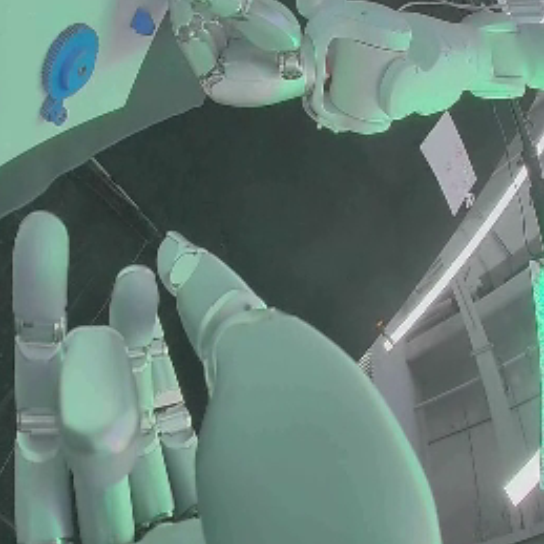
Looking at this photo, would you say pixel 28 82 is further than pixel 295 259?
No

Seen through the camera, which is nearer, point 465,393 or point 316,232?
point 316,232

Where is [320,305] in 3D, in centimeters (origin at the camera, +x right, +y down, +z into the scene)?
(19.6, 10.5, 114.0)

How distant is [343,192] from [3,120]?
1.054 m

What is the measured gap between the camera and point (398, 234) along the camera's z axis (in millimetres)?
1134

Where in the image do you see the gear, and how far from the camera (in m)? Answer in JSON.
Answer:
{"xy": [70, 59], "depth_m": 0.184}

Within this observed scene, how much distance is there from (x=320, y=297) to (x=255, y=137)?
544mm

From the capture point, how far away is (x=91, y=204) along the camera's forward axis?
836 mm

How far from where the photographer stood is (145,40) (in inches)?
11.99

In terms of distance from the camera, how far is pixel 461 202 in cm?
114.8

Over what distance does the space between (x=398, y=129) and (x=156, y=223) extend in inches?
38.36

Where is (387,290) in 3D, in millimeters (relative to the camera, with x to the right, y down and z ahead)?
(493, 50, 1171)

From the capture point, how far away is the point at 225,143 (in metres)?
1.002

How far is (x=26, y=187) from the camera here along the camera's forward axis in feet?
0.799

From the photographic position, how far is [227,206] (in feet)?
3.420

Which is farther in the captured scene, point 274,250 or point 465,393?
point 465,393

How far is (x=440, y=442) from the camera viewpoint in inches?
95.15

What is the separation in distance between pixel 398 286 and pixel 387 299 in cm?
6.4
